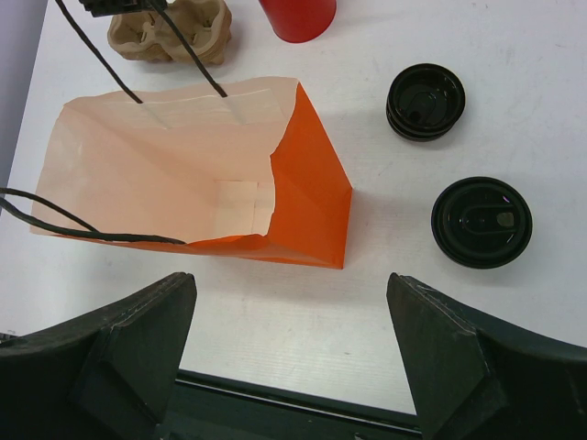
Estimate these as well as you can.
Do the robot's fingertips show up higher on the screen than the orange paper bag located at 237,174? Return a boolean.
false
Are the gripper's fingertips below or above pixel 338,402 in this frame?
above
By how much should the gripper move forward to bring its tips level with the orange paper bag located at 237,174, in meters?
0.279 m
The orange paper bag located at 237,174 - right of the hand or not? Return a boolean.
false
